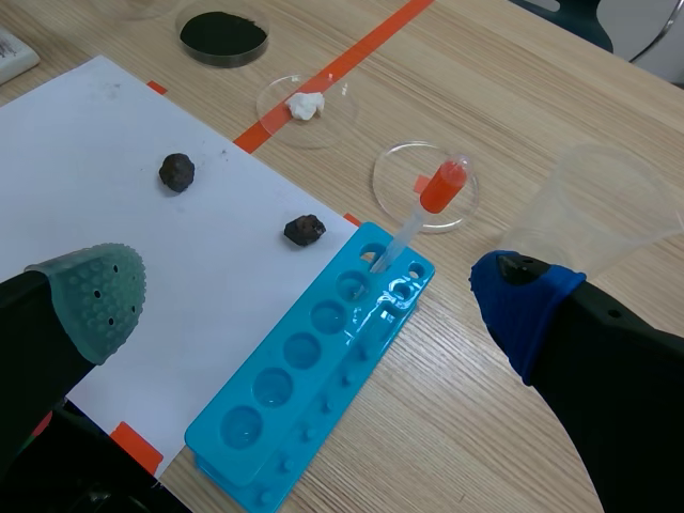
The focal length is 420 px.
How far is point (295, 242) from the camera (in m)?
0.313
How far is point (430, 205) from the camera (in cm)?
17.8
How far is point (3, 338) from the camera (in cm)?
7.3
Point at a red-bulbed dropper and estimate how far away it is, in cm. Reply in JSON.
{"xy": [428, 208], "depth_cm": 18.1}
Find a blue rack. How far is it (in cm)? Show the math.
Position in the image: (311, 406)
Edge pixels: (219, 487), (384, 251)
Size in the image = √((384 - 219)² + (487 - 251)²) = 288 px
Physical size ≈ 14.4 cm
Distance = focal length × physical size / size in the image = 420 × 14.4 / 288 = 21.0 cm
